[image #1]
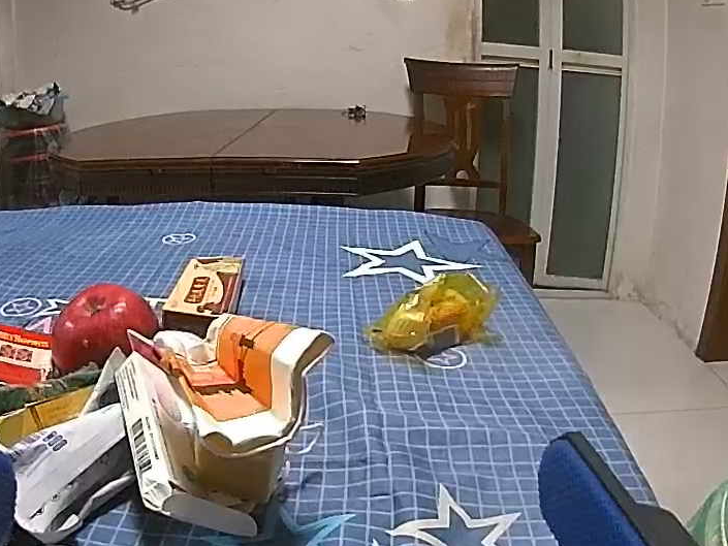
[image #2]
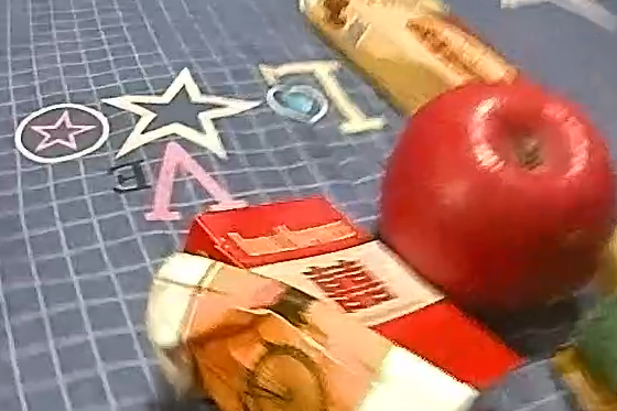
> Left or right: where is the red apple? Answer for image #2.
Right.
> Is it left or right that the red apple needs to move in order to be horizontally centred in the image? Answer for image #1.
Right.
